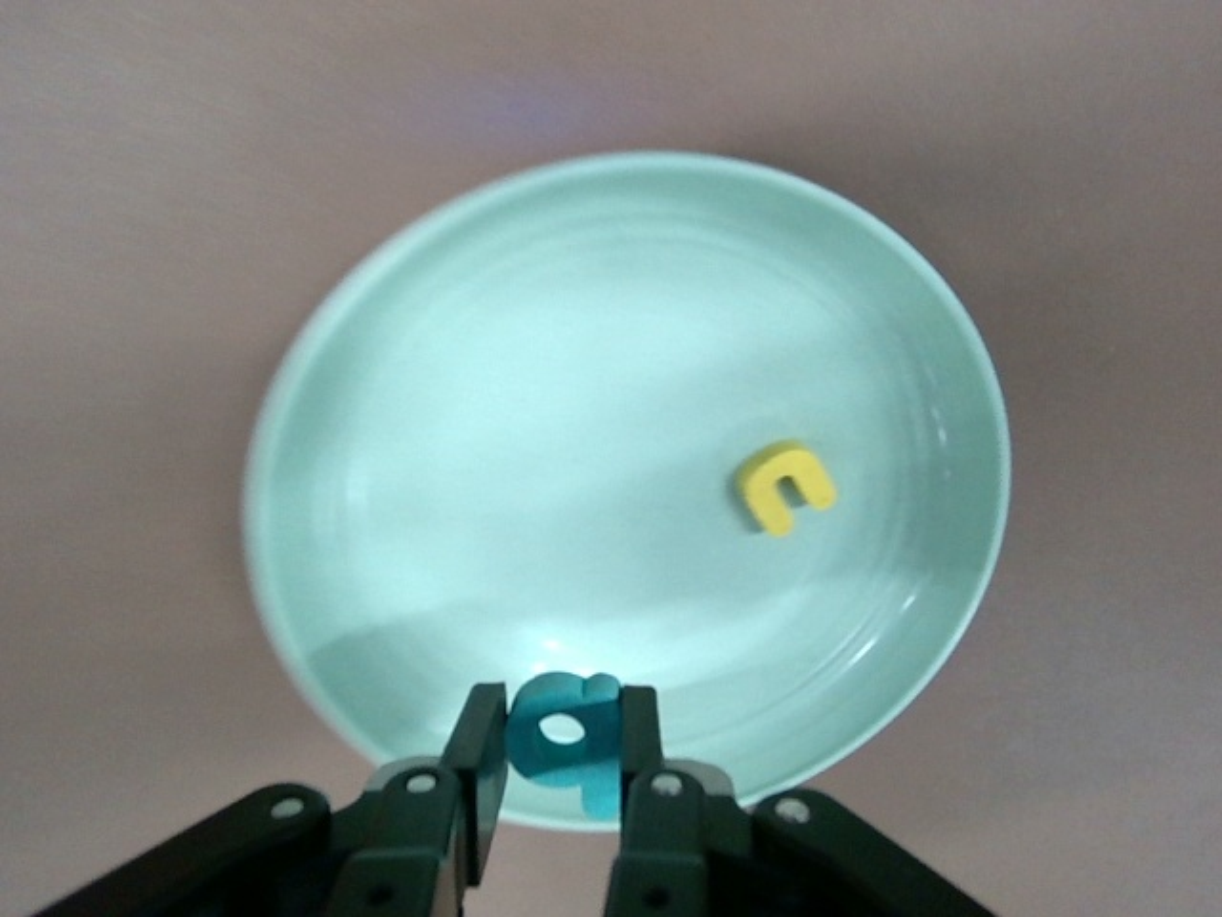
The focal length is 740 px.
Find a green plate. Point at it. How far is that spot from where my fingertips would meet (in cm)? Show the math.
Where the fingertips would meet: at (567, 730), depth ≈ 16.4 cm
Green plate: at (384, 480), depth ≈ 20.0 cm
Ahead = object depth - fingertip depth = 20.0 - 16.4 = 3.6 cm
Right of the fingertips ≈ -5.2 cm
Down from the fingertips ≈ -5.5 cm
Distance = √(ahead² + right² + down²) = √(3.6² + (-5.2)² + (-5.5)²) = 8.4 cm
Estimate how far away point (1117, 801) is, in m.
0.29
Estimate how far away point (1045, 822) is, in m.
0.29
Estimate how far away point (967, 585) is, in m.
0.21
